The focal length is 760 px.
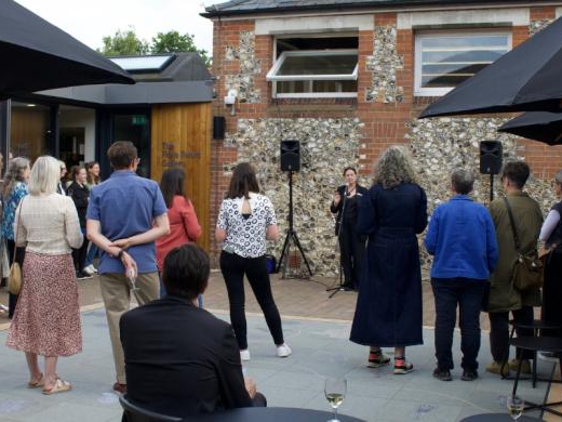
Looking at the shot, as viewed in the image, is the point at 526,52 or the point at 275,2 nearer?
the point at 526,52

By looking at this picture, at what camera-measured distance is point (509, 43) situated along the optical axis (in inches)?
467

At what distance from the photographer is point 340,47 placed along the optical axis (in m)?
13.0

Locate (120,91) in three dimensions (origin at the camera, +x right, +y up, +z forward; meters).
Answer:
(-3.02, 2.25, 14.34)

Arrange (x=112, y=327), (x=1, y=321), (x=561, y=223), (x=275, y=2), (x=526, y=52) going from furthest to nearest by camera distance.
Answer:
(x=275, y=2) > (x=1, y=321) > (x=561, y=223) > (x=112, y=327) > (x=526, y=52)

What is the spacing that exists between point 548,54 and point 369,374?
3.56 meters

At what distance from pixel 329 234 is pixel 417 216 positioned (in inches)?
248

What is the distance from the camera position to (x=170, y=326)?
315 cm

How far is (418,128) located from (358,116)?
3.30ft

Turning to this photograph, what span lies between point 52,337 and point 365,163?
762 centimetres

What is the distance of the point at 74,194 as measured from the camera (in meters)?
11.9

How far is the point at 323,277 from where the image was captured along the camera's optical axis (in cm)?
1261

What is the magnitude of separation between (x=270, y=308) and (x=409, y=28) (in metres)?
6.89

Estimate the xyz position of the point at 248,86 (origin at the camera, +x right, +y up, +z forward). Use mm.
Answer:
(-564, 2138, 13014)

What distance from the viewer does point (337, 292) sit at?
1120 centimetres

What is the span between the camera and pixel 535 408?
5.32 meters

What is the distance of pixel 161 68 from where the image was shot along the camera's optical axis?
1427 centimetres

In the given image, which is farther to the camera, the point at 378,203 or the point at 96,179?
the point at 96,179

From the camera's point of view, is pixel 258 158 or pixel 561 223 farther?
pixel 258 158

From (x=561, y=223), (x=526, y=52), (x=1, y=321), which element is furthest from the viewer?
(x=1, y=321)

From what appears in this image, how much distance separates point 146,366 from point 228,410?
0.39 m

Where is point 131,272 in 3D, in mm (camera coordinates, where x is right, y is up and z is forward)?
(-1060, -432, 5390)

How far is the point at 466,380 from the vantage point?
627 centimetres
